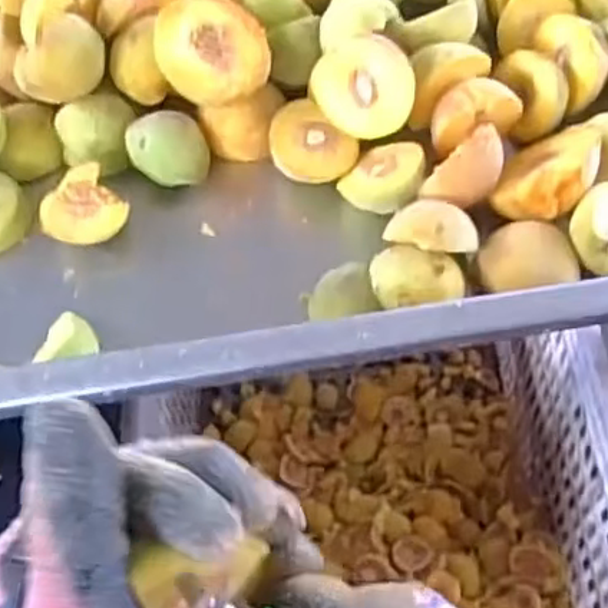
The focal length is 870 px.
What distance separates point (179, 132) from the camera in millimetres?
557

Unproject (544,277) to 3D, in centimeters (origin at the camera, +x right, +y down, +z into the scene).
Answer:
(13.9, -1.5, 49.5)

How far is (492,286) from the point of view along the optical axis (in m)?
0.50

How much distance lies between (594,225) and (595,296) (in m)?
0.06

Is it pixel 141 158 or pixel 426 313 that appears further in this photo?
pixel 141 158

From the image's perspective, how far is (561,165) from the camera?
506 mm

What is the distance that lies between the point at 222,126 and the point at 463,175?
16.2cm

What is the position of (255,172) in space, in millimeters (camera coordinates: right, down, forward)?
(-33, -90, 591)

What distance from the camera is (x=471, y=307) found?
458 millimetres

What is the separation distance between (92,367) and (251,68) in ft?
0.72

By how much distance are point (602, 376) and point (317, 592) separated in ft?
1.44

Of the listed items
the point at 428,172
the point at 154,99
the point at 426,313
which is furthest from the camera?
the point at 154,99

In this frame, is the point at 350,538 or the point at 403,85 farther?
the point at 350,538

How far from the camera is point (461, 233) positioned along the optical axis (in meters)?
0.50

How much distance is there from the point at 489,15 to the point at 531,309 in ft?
0.84

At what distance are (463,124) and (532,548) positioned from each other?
393 mm

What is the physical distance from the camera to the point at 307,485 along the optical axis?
32.92 inches

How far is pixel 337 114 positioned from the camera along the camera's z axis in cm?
54.4

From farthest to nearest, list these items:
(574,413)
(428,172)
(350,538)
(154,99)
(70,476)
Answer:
(350,538)
(574,413)
(154,99)
(428,172)
(70,476)

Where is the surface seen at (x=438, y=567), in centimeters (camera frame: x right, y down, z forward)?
(11.2, 21.9, 72.5)

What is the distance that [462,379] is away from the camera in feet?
3.03

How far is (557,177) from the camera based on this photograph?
0.50 meters

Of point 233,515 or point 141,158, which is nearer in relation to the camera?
point 233,515
